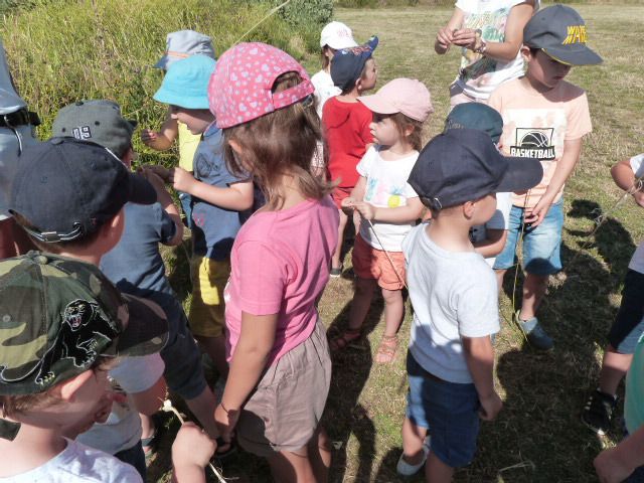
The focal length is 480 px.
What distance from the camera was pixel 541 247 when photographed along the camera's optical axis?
3.03m

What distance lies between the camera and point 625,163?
2.34 metres

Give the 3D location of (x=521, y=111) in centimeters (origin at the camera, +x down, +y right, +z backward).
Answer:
(-75, 115, -277)

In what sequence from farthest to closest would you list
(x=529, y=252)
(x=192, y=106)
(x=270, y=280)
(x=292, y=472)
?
(x=529, y=252), (x=192, y=106), (x=292, y=472), (x=270, y=280)

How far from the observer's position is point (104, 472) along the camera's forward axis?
1.10 meters

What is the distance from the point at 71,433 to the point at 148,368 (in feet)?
2.11

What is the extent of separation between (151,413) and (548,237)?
96.8 inches

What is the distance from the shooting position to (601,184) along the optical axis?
5387 mm

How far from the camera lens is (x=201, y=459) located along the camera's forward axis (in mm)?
1337

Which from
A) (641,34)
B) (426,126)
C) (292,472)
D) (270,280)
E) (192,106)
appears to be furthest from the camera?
(641,34)

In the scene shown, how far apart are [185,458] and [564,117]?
8.47 feet

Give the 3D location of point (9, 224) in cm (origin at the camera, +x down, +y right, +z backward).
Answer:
(-8, -144, -223)

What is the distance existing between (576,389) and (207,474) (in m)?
2.22

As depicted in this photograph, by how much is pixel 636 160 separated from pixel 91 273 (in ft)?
7.89

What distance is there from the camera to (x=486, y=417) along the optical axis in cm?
194

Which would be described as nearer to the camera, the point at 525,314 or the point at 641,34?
the point at 525,314

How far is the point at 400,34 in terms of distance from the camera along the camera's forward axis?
16609mm

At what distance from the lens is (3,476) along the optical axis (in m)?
1.00

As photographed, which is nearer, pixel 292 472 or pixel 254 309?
pixel 254 309

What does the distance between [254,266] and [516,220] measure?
2.08m

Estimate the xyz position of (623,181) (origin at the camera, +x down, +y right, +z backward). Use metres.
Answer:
(-0.29, 1.45, -2.32)

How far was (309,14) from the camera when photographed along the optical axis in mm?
14547

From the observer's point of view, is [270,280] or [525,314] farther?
[525,314]
